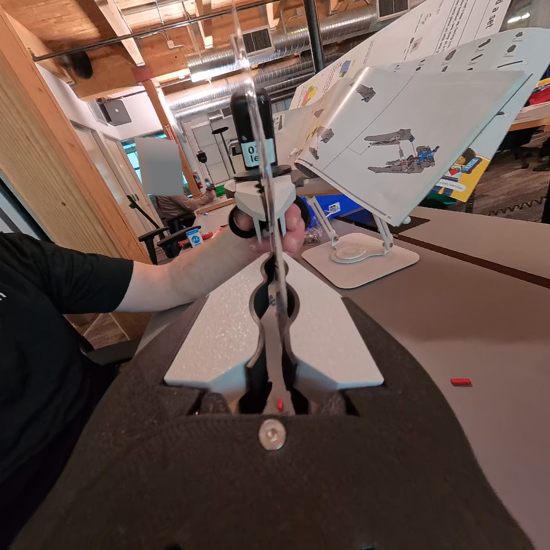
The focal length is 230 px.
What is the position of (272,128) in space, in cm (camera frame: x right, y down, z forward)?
(-0.3, -17.5, 27.5)

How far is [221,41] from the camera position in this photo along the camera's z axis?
4282 millimetres

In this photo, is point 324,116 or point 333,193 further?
point 324,116

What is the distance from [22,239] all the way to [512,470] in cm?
67.6

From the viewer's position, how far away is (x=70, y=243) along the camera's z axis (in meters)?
0.761

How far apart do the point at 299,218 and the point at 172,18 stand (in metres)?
5.766

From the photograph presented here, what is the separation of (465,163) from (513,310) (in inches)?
7.07

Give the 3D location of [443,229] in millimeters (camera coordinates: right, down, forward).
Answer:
(360, -98, 493)

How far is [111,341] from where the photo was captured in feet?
6.792

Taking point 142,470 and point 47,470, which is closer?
point 142,470

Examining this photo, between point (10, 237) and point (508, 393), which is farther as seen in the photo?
point (10, 237)

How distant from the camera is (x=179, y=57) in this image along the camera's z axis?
4.254 metres

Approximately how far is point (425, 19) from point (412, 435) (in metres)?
0.543

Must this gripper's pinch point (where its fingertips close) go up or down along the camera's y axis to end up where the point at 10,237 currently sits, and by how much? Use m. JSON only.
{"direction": "up", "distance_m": 0.047}

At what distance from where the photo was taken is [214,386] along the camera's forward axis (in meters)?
0.063

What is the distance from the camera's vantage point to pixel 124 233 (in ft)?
2.816

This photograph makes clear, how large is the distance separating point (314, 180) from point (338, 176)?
2.98 inches

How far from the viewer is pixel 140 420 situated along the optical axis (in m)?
0.055

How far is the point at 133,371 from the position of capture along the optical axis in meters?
0.066

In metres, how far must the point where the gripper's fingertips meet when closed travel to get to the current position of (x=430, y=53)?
0.403

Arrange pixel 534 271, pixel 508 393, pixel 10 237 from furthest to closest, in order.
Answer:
pixel 10 237 → pixel 534 271 → pixel 508 393

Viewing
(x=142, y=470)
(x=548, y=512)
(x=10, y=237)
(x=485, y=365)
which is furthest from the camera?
(x=10, y=237)

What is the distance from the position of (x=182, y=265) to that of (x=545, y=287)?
54.7 centimetres

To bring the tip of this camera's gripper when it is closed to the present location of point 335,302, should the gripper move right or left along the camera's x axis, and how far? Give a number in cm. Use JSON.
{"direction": "right", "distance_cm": 2.4}

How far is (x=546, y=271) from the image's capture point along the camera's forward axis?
12.17 inches

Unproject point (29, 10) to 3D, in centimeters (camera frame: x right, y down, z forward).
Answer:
(-311.6, -336.0, 293.4)

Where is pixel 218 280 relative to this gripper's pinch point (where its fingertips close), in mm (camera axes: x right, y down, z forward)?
(-112, 26, 301)
